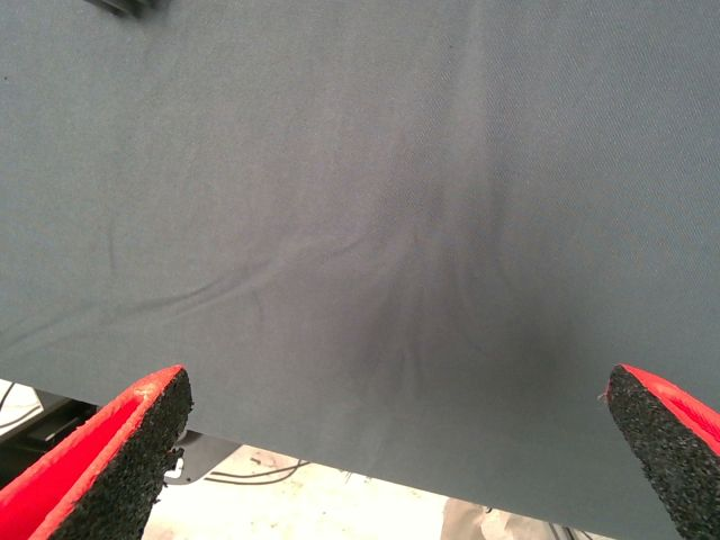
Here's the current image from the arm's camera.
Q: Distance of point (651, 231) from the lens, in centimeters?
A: roughly 21 cm
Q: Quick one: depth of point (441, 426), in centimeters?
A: roughly 25 cm
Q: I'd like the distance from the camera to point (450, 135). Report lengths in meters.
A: roughly 0.20 m
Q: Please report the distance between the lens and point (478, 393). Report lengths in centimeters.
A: roughly 24 cm
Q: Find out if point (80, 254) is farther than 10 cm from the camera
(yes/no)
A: yes
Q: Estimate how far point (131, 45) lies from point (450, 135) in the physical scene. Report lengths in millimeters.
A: roughly 145 mm
